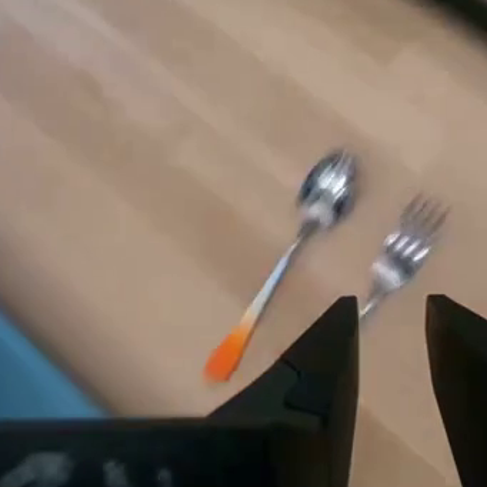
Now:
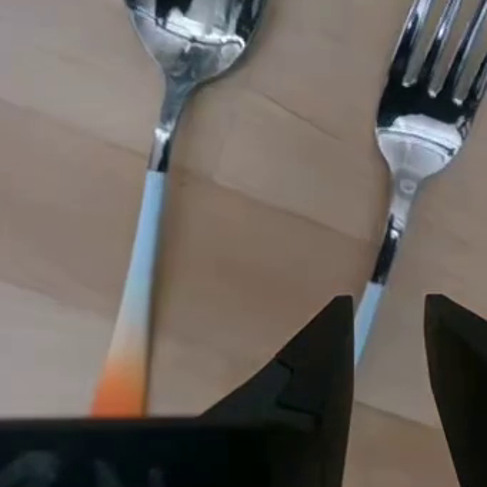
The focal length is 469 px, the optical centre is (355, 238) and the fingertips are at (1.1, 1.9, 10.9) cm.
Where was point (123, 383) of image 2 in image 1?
[232, 347]
